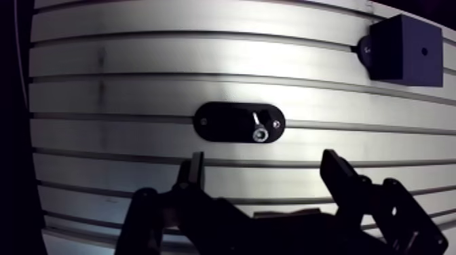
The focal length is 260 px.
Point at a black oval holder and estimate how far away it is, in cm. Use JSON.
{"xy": [224, 122], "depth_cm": 28.4}
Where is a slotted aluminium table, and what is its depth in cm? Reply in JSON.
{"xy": [136, 88], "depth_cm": 29.5}
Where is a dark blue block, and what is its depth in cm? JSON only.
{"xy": [402, 49], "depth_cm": 22.0}
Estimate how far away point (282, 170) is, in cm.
31.1
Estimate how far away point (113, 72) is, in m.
0.291
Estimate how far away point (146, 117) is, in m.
0.305
